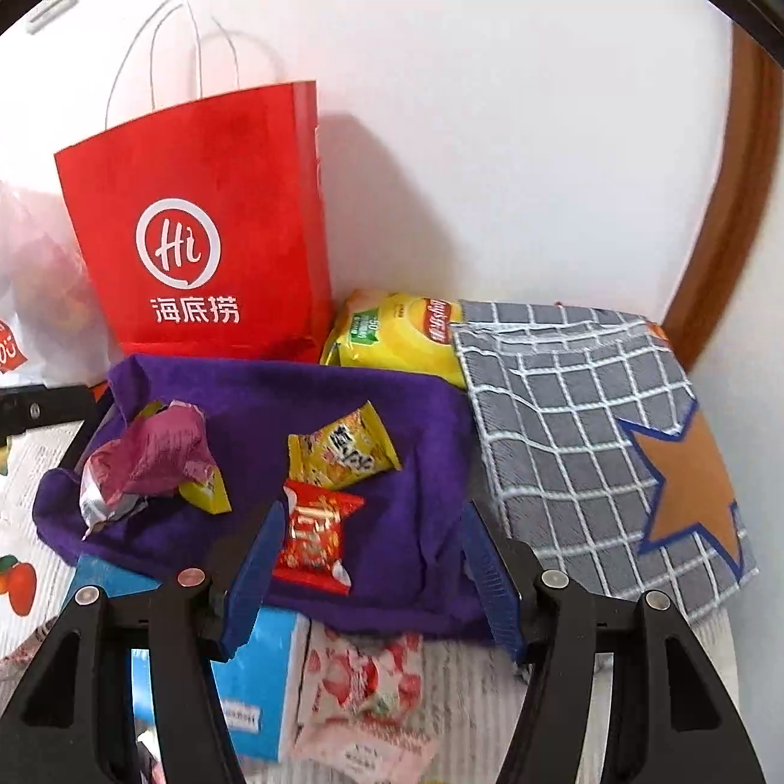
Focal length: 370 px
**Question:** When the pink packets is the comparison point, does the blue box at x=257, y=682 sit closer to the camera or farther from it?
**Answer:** Closer

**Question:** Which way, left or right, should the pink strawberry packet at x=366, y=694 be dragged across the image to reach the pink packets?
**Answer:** Left

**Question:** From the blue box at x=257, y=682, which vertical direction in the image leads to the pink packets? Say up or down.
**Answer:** Up

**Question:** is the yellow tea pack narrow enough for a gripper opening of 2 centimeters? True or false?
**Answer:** False

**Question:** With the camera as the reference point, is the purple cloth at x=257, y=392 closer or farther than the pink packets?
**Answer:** Farther

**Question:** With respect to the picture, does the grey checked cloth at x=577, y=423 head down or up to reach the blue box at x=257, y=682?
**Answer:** Down

